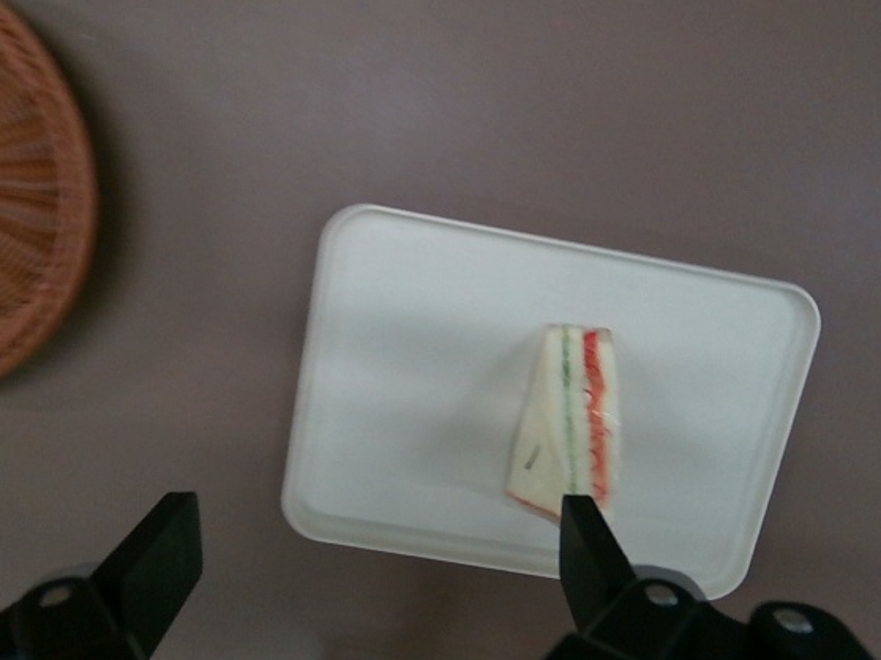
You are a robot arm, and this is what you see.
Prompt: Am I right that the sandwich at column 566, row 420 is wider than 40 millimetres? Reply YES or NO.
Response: YES

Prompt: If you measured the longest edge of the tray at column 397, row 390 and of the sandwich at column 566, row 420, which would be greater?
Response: the tray

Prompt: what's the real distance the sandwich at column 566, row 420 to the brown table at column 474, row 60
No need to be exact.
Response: 274 millimetres

